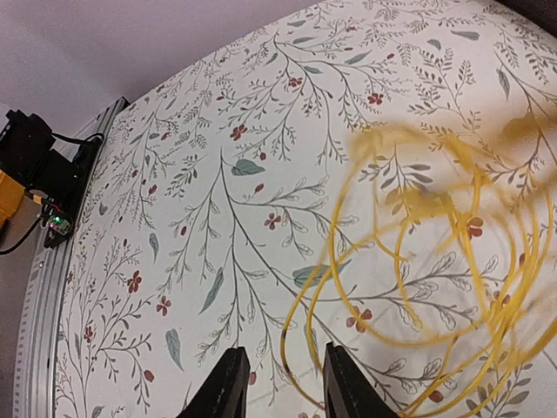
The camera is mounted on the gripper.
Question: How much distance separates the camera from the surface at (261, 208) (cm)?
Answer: 20.9 cm

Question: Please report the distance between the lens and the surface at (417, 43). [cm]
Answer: 23.6 cm

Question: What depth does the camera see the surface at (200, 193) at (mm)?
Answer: 246 mm

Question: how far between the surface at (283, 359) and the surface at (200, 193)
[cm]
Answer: 15.2 cm

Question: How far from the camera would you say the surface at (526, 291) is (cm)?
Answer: 11.0 cm

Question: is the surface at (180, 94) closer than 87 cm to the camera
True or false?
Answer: True

